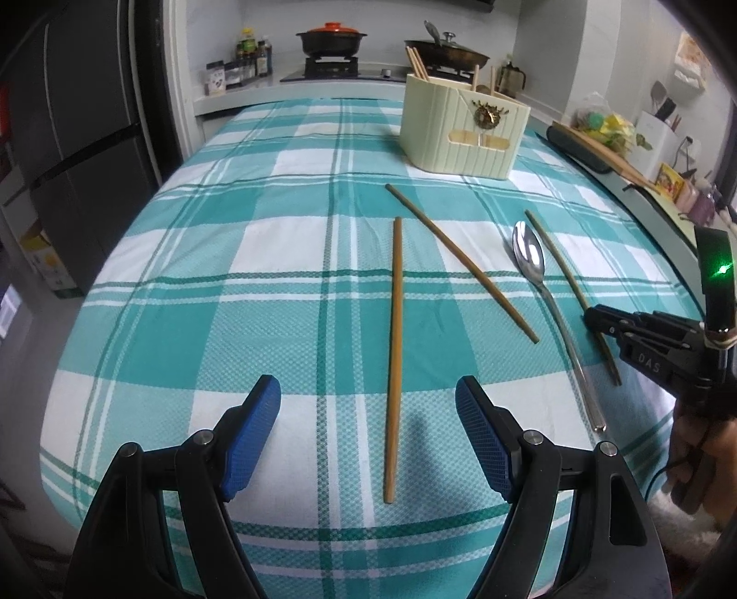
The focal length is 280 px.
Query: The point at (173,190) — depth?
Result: Around 29.5 centimeters.
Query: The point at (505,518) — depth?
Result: Around 10.5 centimeters.
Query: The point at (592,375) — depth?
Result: Around 16.4 centimeters.
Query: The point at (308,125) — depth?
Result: Around 45.6 centimeters.
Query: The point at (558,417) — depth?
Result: Around 14.4 centimeters.
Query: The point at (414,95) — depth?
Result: Around 30.0 centimeters.
